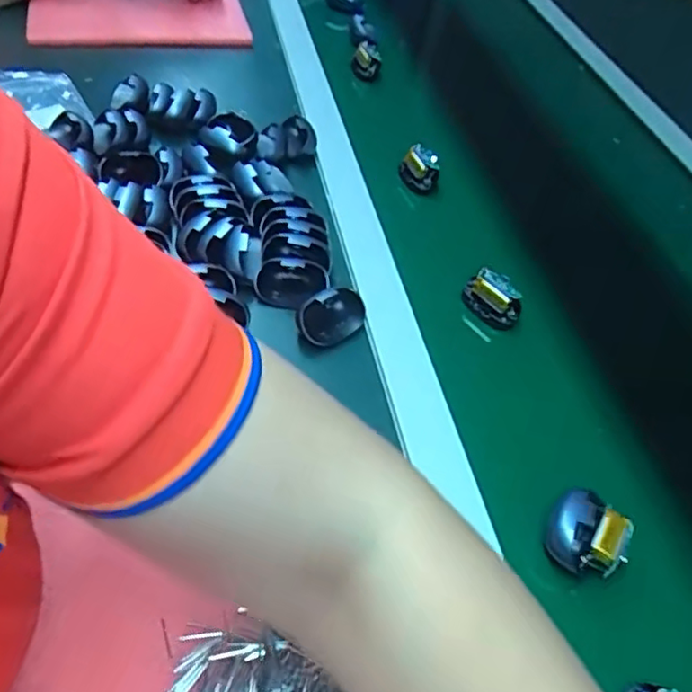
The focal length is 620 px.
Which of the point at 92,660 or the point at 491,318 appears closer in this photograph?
the point at 92,660

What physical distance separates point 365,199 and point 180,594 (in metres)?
0.414

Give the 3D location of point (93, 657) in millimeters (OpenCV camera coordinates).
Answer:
(-125, 154, 307)

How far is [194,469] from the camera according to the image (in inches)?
7.92

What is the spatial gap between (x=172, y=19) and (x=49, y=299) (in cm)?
82.5

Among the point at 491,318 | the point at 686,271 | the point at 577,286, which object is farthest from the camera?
the point at 577,286

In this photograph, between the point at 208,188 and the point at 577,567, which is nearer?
the point at 577,567

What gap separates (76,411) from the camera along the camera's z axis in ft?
0.597

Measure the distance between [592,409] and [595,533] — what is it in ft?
1.880

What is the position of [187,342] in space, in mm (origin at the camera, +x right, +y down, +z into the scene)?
(-51, -1, 201)

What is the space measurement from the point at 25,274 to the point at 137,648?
227mm

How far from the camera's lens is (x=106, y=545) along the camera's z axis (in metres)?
0.335

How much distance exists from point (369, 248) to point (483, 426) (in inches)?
19.84

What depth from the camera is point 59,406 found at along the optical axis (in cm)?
18.0

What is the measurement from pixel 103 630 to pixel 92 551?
41 mm

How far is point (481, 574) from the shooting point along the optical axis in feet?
0.753

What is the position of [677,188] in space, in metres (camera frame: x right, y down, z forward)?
(0.388, -0.185, 0.727)

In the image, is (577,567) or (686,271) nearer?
(577,567)

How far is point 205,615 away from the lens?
32.7cm

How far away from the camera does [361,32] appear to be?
2.877 ft

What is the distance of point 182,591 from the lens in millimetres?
331

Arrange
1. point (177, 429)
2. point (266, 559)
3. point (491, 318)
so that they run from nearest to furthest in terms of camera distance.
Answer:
1. point (177, 429)
2. point (266, 559)
3. point (491, 318)

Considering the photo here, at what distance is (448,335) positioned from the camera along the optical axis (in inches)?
37.59
